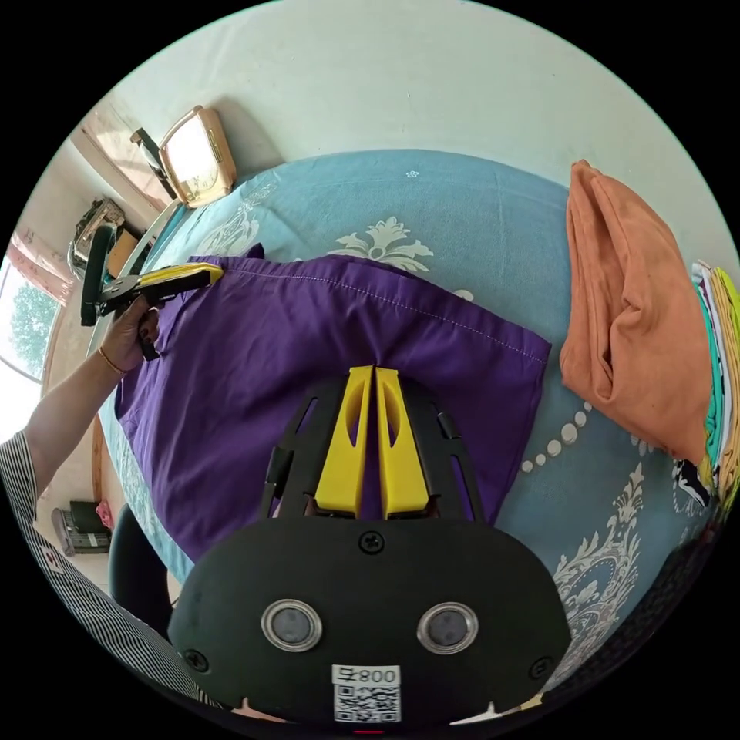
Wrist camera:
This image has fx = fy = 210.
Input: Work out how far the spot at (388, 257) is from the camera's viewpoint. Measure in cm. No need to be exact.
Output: About 27 centimetres from the camera.
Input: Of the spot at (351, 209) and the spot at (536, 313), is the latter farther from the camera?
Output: Nope.
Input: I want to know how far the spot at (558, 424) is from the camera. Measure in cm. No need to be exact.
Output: The depth is 18 centimetres.
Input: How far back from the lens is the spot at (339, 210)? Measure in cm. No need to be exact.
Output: I'd estimate 32 centimetres.
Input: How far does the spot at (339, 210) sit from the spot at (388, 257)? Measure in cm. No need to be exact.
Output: It comes to 17 centimetres.
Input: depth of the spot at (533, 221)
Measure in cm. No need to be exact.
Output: 24 centimetres.
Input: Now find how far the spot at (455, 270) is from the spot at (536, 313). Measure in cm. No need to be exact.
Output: I'd say 12 centimetres.
